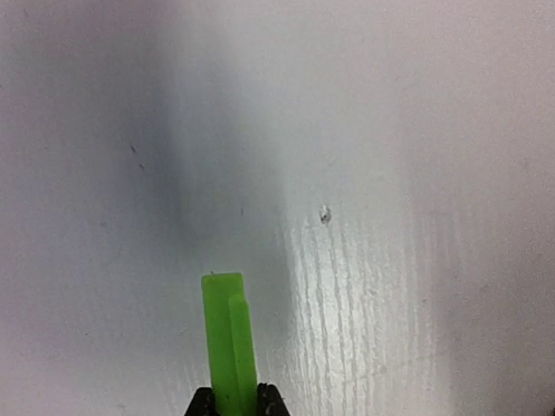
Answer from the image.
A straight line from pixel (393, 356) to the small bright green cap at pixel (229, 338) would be 3 in long.
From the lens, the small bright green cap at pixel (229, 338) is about 4 in away.
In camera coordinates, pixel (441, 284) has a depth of 5 in.
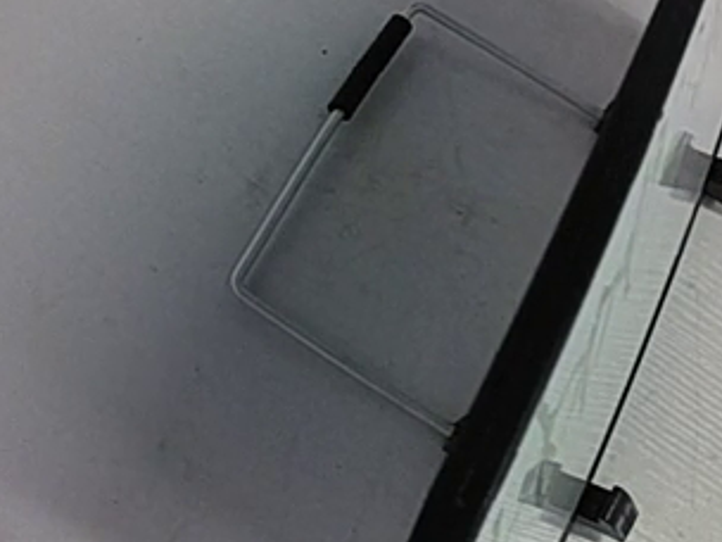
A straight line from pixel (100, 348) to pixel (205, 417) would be 2 in long.
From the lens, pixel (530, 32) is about 14 in away.
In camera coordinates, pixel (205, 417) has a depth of 11 in.
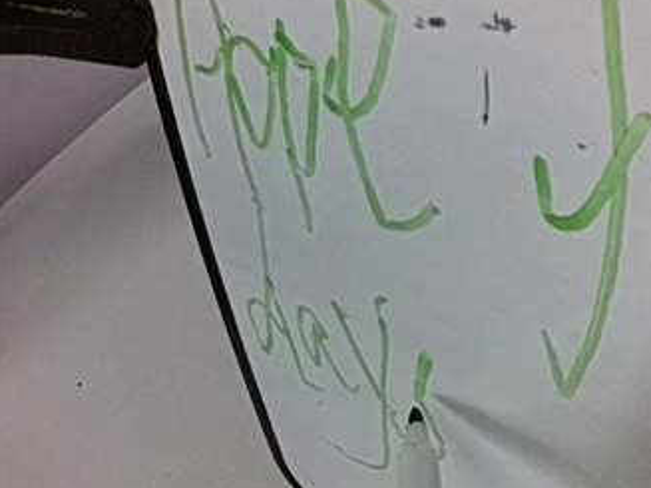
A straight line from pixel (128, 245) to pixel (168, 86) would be 11 in long.
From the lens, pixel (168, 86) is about 7 in away.
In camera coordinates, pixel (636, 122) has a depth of 3 in.
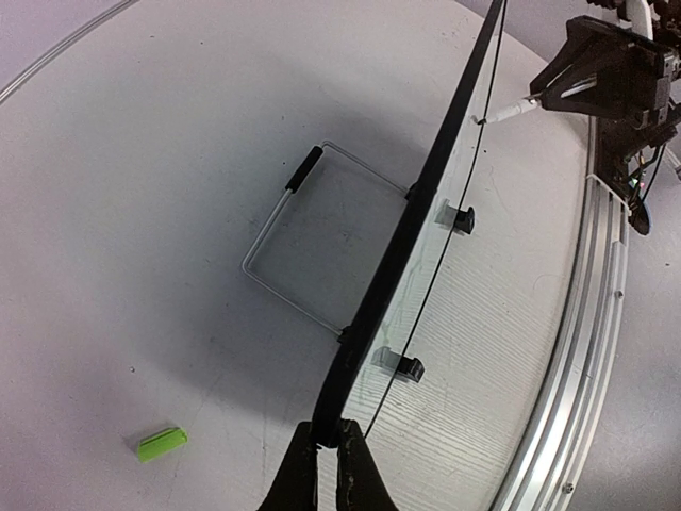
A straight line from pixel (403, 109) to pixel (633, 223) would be 16 in long.
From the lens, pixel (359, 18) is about 18 in away.
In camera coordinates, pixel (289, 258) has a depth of 12 in.
